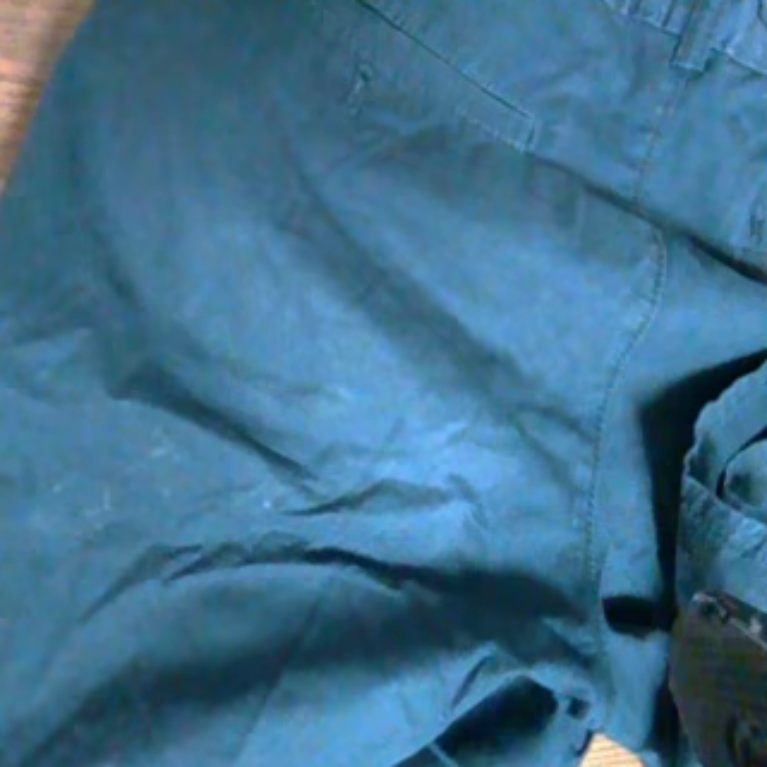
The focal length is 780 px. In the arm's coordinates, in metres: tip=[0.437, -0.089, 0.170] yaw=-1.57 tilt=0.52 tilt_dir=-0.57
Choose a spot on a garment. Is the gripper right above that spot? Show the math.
Garment: pixel (521, 296)
Spot straight below the gripper: (155, 452)
Error right in the picture ≈ 0.137 m
Error up in the picture ≈ 0.056 m
Picture right, in the arm's axes = (cos(yaw), sin(yaw)) = (cos(-1.57), sin(-1.57)) = (0.001, -1.000)
Picture up, in the arm's axes = (-sin(yaw), cos(yaw)) = (1.000, 0.001)
Move = error right × picture right + error up × picture up = 0.137 × (0.001, -1.000) + 0.056 × (1.000, 0.001) = (0.056, -0.137) m
New position = tip + move = (0.437, -0.089) + (0.056, -0.137) = (0.493, -0.226) m
Length of the move = √(0.056² + (-0.137)²) = 0.148 m
Lined up (within 0.02 m)? 0.148 ≥ 0.02, so no
